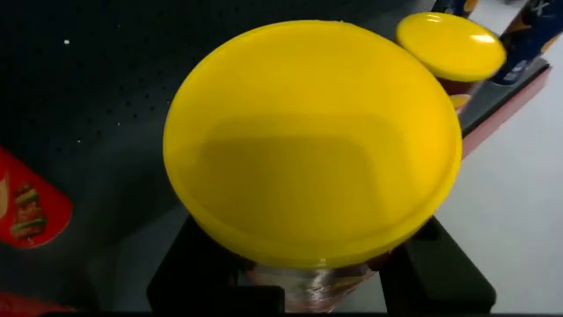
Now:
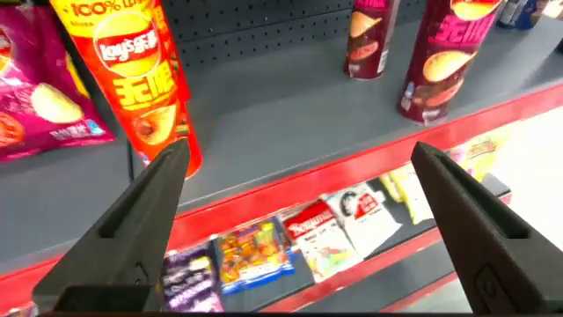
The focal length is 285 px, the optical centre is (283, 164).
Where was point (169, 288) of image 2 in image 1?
out of view
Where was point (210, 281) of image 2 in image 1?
out of view
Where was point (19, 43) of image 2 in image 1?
out of view
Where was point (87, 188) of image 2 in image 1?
out of view
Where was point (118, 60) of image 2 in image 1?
out of view
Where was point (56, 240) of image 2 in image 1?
out of view
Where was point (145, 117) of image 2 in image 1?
out of view
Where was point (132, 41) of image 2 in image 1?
out of view
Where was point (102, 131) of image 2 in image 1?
out of view
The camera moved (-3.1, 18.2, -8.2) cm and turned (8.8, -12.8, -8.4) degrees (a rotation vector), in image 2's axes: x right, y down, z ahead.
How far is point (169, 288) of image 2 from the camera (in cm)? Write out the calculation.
In image 1: out of view, so can't triangulate
Depth ≈ 62.6 cm
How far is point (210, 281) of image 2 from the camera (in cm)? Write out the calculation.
In image 1: out of view, so can't triangulate
Depth ≈ 63.2 cm
